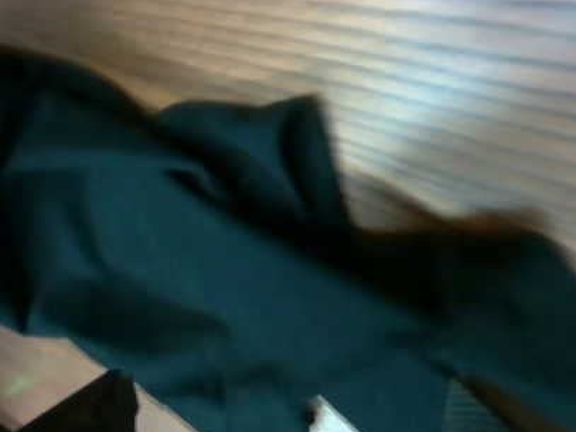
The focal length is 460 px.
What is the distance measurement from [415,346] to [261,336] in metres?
0.078

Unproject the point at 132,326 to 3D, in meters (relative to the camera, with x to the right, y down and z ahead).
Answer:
(-0.090, 0.064, 0.265)

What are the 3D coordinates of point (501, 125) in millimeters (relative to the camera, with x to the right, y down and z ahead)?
(83, -35, 178)

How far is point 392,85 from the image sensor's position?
0.191 m

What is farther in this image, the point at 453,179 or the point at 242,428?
the point at 242,428

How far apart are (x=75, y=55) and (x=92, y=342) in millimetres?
164

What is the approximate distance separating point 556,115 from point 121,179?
0.633ft

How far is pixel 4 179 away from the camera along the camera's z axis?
0.280m

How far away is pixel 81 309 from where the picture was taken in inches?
10.86

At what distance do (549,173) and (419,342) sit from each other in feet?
0.282

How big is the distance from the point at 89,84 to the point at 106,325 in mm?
137

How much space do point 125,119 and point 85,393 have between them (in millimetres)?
178

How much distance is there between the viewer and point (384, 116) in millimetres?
196

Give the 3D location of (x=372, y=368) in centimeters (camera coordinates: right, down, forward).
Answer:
(4.1, 7.3, 21.8)

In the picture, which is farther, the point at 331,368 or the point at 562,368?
the point at 331,368

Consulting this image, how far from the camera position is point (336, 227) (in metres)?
0.218

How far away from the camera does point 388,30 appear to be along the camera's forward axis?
185 mm

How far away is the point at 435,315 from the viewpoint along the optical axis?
0.623 ft

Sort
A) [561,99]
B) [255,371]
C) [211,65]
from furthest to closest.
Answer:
[255,371]
[211,65]
[561,99]

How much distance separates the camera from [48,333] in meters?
0.283

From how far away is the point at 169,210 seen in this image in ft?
0.729

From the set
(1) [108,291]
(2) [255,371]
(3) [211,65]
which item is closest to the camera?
(3) [211,65]

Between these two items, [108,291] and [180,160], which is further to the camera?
[108,291]
